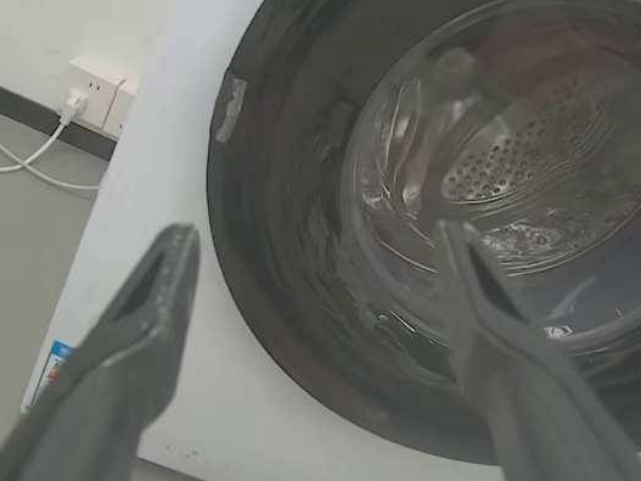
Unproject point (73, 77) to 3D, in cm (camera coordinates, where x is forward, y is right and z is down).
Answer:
(111.0, -46.5, -30.8)

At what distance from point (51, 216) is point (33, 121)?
0.289 meters

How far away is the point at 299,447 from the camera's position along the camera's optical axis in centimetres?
64.3

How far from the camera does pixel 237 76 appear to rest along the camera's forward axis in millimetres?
397

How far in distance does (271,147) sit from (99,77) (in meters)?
0.799

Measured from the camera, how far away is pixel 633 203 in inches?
19.34

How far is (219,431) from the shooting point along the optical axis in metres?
0.638

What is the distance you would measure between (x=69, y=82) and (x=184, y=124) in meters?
0.797

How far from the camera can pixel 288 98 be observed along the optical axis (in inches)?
16.23

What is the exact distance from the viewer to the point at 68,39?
107.3 cm

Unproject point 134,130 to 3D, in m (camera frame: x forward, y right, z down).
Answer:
(0.455, -0.143, -0.084)

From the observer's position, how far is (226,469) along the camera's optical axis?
0.673 meters

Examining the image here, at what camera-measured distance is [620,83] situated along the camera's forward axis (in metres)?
0.433

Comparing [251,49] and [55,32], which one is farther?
[55,32]

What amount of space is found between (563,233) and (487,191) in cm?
8.1

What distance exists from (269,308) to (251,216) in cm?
8.5

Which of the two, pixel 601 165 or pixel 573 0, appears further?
pixel 601 165

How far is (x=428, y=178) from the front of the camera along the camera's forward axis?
0.499m

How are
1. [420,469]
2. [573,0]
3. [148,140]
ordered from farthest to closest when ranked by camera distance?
[420,469]
[148,140]
[573,0]

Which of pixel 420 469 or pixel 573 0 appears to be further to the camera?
pixel 420 469

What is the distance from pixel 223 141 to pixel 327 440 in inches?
14.08

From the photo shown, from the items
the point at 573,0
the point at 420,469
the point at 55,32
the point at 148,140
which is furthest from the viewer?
the point at 55,32

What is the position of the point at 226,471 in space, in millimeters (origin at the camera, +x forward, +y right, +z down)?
(675, -103, 254)
